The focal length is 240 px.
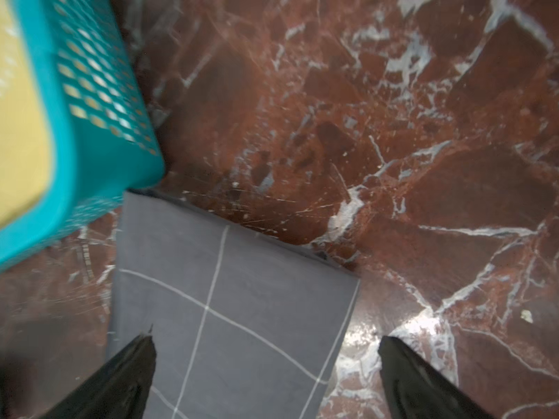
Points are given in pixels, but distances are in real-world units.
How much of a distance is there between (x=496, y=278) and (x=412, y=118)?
0.104m

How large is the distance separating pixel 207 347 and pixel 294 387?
70 mm

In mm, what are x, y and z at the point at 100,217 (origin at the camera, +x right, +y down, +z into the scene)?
(-177, 7, 222)

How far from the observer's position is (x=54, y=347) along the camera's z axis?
24.9 centimetres

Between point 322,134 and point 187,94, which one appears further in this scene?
point 187,94

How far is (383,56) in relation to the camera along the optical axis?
0.518 feet

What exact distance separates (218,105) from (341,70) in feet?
0.312

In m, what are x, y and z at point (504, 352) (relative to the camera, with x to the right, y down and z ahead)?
(0.136, 0.081, 0.150)

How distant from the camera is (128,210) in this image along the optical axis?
168mm

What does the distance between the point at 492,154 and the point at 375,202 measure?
69 mm

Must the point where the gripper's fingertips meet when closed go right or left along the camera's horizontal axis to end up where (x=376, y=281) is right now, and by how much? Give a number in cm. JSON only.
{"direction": "right", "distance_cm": 7.1}

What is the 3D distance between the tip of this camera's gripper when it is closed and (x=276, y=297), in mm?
68

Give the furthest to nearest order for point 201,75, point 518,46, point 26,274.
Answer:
1. point 26,274
2. point 201,75
3. point 518,46

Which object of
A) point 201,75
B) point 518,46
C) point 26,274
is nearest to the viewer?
point 518,46

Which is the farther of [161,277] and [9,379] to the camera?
[9,379]

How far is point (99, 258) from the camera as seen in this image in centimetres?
22.6

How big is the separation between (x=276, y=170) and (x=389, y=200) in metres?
0.081

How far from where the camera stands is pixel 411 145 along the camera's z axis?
15.7 centimetres

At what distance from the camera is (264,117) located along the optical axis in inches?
7.05

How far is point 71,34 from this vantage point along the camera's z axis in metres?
0.126

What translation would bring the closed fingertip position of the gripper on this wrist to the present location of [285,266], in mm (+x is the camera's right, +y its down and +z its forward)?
(8, -15, 64)

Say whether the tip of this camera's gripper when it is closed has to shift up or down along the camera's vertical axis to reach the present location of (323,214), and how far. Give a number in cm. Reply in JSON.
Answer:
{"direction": "up", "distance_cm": 4.8}

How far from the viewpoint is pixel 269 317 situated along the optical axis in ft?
0.543

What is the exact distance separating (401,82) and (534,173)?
89mm

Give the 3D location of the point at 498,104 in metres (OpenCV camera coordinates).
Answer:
(0.128, -0.057, 0.145)

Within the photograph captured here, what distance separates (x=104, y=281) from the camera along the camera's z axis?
0.226m

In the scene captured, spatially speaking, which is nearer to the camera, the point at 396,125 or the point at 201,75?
the point at 396,125
